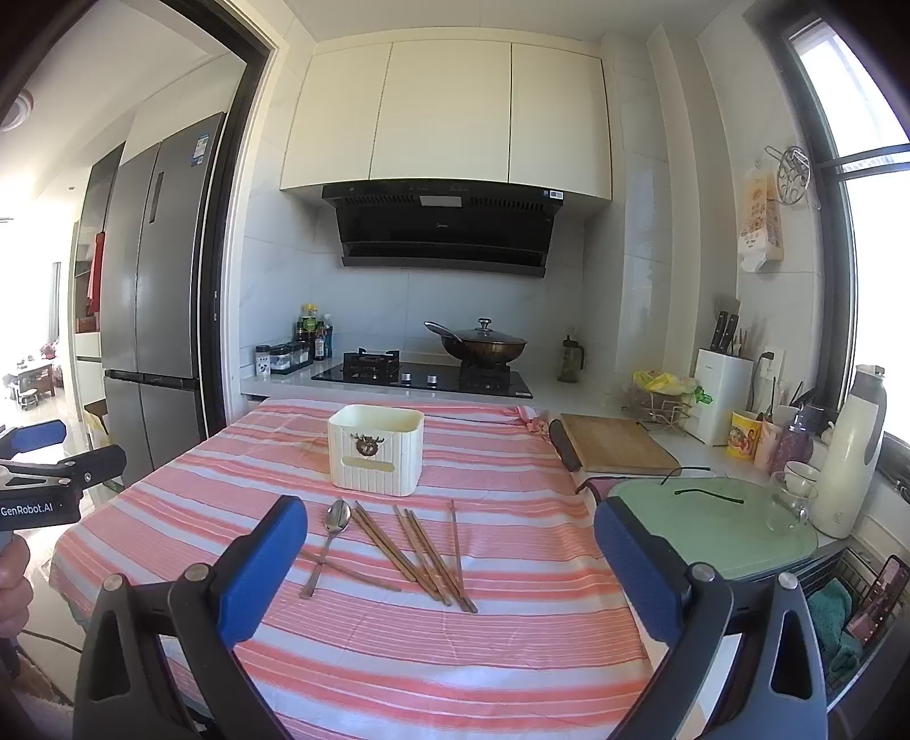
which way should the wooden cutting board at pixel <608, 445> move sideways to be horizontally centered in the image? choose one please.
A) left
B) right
A
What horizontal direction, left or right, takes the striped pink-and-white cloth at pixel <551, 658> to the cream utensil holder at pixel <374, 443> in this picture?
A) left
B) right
A
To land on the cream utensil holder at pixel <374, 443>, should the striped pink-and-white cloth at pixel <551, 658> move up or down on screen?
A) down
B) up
B
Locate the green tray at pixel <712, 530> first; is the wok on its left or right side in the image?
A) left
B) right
A
